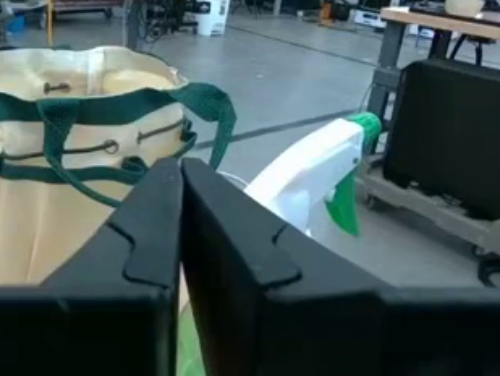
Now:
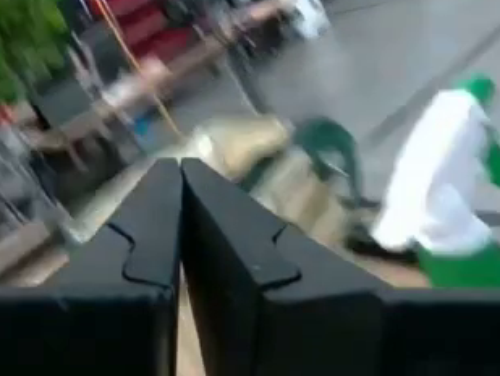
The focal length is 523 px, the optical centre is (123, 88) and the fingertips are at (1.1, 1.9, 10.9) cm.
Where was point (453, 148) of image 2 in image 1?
[311, 170]
